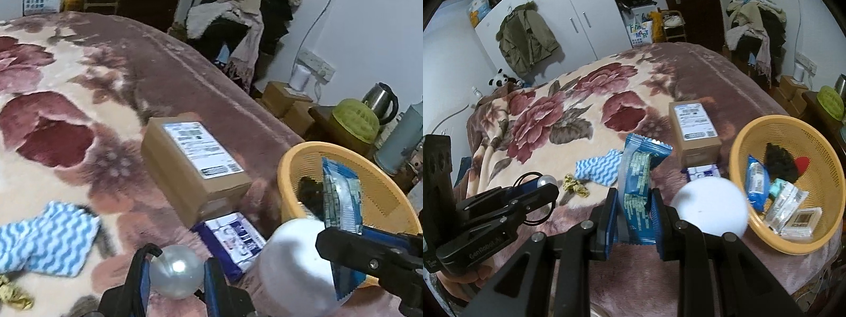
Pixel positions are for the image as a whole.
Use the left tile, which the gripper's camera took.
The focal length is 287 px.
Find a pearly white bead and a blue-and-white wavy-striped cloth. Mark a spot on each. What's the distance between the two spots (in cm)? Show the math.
Pearly white bead: at (175, 272), depth ≈ 10.8 cm
Blue-and-white wavy-striped cloth: at (42, 242), depth ≈ 29.0 cm
Difference across the image ≈ 15.3 cm
Depth difference = 29.0 - 10.8 = 18.2 cm
Total distance = √(difference across the image² + depth difference²) = √(15.3² + 18.2²) = 23.8 cm
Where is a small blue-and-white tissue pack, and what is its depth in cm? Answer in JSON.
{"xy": [234, 240], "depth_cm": 38.3}
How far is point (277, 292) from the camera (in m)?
0.228
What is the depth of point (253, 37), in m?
1.370
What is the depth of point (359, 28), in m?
1.146
